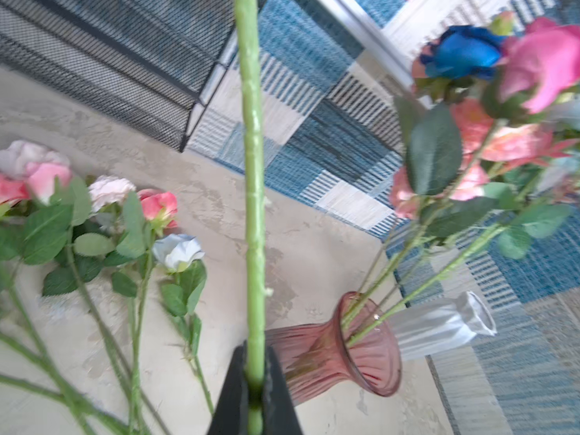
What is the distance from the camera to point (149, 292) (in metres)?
0.369

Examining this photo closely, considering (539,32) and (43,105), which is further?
(43,105)

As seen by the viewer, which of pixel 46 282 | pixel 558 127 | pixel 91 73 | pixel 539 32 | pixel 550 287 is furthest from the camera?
pixel 550 287

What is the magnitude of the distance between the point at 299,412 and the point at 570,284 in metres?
0.653

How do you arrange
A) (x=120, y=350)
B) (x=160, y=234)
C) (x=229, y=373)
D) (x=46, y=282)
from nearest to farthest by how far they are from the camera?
(x=229, y=373), (x=46, y=282), (x=120, y=350), (x=160, y=234)

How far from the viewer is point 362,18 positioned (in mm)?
431

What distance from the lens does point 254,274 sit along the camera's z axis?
0.069m

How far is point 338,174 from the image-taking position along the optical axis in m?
0.752

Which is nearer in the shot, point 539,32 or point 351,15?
point 539,32

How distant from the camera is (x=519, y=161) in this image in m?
0.248

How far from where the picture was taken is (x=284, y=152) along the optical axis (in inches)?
26.27

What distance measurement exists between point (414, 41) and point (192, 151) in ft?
1.620

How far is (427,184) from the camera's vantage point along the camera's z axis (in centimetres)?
24.2

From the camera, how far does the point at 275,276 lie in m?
0.555

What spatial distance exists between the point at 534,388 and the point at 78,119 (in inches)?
42.07

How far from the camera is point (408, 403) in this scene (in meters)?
0.632

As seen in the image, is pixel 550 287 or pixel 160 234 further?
pixel 550 287

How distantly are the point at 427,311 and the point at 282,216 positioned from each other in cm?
35.5

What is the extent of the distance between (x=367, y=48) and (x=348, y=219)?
52.6 cm

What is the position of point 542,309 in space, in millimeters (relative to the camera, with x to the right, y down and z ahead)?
(568, 196, 682)

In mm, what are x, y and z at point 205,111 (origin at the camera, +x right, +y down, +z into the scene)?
(-177, -203, 520)

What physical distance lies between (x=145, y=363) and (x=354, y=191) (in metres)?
0.667

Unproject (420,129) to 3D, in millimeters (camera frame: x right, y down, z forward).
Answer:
(106, -69, 233)
